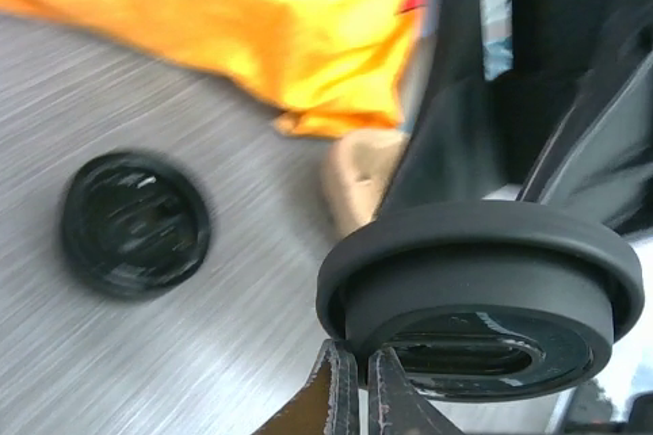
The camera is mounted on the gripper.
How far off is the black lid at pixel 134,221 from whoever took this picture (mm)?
335mm
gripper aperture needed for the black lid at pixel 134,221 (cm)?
8.5cm
